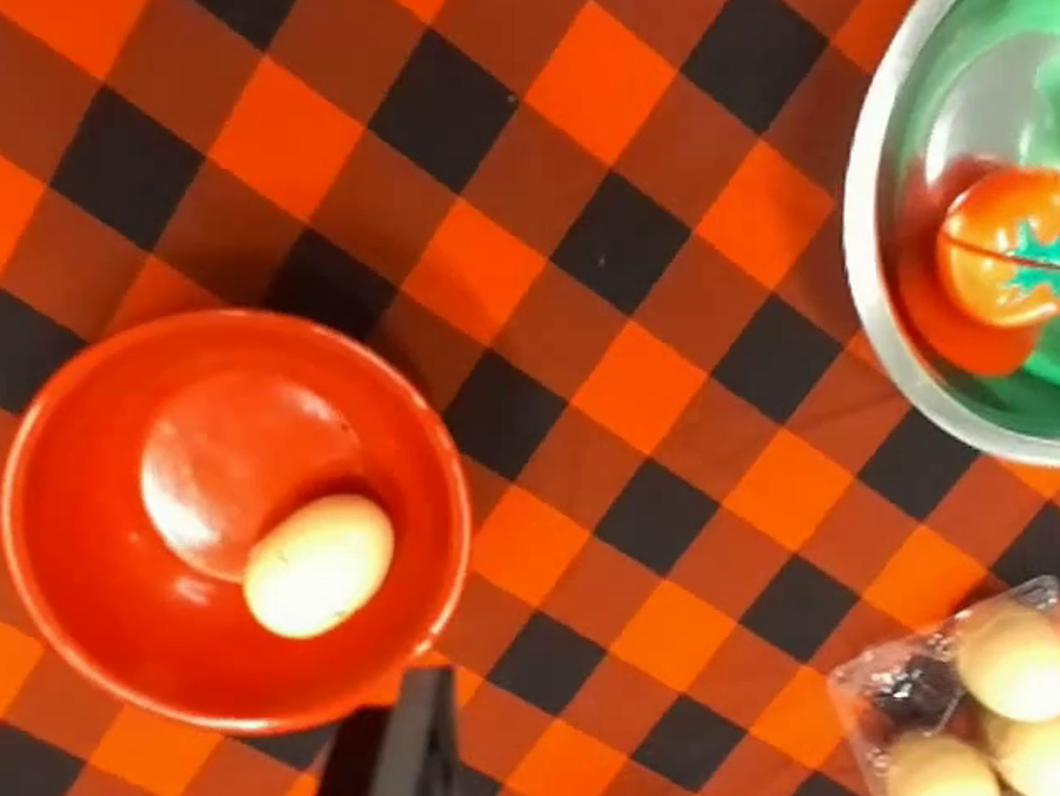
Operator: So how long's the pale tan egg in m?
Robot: Lengthwise, the pale tan egg comes in at around 0.063 m.
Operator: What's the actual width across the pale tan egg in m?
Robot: Edge to edge, the pale tan egg spans 0.044 m.
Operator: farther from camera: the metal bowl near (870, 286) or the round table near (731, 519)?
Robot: In terms of distance to the camera, between the metal bowl near (870, 286) and the round table the larger belongs to the round table.
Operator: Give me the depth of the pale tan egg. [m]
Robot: The pale tan egg appears at a camera distance of 0.458 m.
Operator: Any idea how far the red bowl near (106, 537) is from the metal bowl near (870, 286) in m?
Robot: Straight-line distance, the red bowl near (106, 537) to the metal bowl near (870, 286): 0.299 m.
